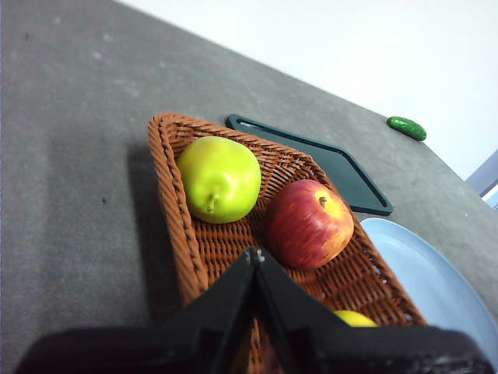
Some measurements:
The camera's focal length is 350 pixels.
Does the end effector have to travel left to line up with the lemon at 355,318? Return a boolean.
false

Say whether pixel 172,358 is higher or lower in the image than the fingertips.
lower

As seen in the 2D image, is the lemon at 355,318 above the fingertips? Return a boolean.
false

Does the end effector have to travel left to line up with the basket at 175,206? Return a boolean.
true

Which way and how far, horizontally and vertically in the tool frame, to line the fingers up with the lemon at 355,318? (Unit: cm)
right by 7 centimeters and down by 9 centimeters

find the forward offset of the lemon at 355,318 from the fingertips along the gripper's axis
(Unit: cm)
8 centimeters

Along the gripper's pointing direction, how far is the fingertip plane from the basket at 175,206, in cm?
9 centimeters

